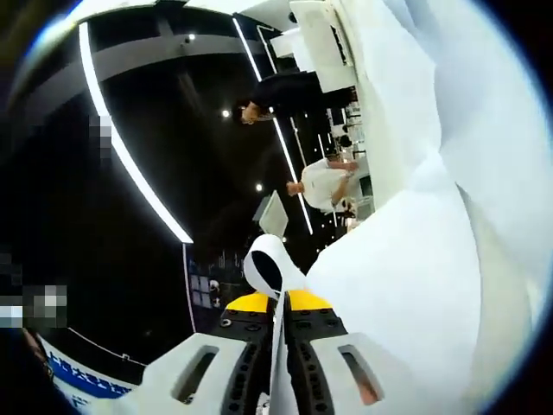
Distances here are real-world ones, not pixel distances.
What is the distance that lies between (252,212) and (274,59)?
460.9cm

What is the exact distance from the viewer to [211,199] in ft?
8.688

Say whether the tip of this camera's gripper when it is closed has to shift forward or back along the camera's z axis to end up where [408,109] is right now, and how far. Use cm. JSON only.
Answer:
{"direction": "back", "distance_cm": 2.0}

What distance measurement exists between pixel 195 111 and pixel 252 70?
2.074m

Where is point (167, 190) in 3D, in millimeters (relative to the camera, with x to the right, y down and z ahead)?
(-1389, -243, 2004)

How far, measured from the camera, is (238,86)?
9.756ft

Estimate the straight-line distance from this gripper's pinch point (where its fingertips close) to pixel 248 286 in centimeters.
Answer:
67.4

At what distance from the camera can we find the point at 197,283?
0.778 metres

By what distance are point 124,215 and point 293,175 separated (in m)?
4.048

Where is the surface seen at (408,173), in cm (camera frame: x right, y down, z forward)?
(13.6, -3.8, 15.0)

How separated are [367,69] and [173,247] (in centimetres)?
249.1

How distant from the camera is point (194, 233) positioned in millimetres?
2378

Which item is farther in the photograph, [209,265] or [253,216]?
[253,216]

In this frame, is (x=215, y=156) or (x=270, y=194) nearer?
(x=215, y=156)

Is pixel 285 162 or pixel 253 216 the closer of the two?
pixel 253 216

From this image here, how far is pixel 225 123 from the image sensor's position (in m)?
2.815

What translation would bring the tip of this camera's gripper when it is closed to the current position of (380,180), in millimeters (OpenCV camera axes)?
(245, -128, 265)

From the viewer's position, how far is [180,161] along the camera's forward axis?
7.030ft

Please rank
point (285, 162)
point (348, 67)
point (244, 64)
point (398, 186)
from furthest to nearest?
point (285, 162) > point (244, 64) > point (348, 67) > point (398, 186)

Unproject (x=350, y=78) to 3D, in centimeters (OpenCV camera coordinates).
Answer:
(28.0, -50.1, 51.8)

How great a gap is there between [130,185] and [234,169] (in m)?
1.822

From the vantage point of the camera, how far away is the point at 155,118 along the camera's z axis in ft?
5.646

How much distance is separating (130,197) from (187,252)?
1.474m

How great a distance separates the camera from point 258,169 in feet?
11.910

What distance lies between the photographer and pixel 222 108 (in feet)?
8.925

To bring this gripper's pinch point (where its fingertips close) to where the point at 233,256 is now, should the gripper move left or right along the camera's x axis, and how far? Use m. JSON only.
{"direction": "left", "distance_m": 0.197}

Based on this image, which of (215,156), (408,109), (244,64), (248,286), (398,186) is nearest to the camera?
(408,109)
